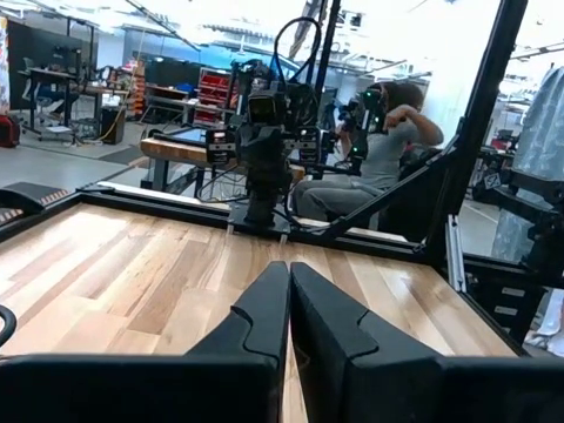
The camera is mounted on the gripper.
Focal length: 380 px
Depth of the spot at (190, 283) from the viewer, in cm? 51.8 cm.
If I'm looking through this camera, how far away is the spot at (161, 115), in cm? 519.9 cm.
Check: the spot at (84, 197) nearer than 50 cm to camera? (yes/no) No.
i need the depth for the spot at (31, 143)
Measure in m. 4.585 m.
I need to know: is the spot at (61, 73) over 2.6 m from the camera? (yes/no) Yes.
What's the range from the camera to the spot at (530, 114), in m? 2.840 m.
